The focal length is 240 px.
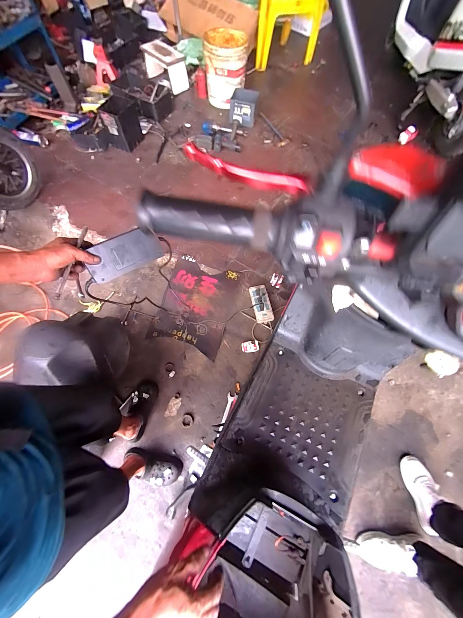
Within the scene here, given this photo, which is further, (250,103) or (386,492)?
(250,103)

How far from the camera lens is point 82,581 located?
33.68 inches

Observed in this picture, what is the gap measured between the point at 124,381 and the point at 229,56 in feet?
7.118

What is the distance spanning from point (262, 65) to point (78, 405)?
2.816 m

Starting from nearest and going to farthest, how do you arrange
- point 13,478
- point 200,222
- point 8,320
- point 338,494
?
point 200,222, point 13,478, point 338,494, point 8,320

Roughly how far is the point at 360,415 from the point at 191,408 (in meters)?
0.689

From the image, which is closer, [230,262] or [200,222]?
[200,222]

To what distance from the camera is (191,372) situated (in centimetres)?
114.7

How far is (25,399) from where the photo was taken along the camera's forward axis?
1.549ft

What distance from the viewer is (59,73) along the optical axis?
169.7 cm

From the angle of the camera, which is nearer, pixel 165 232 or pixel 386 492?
pixel 165 232

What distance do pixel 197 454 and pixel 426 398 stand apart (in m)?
1.092

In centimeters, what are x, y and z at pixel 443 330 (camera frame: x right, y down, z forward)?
(26.9, 2.8, 29.9)

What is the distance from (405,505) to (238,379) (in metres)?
0.830

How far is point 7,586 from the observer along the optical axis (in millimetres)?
335

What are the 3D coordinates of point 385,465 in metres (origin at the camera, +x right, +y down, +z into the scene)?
(0.658, 0.670, 1.012)

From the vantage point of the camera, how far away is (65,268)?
1.559ft

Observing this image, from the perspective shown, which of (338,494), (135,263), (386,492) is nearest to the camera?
(135,263)

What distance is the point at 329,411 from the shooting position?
29.20 inches

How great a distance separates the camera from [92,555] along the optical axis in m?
0.910

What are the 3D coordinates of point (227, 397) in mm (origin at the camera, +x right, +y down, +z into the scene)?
(-18, 412, 1108)

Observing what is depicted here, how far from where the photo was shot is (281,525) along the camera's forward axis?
2.150ft

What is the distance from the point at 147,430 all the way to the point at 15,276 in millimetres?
861
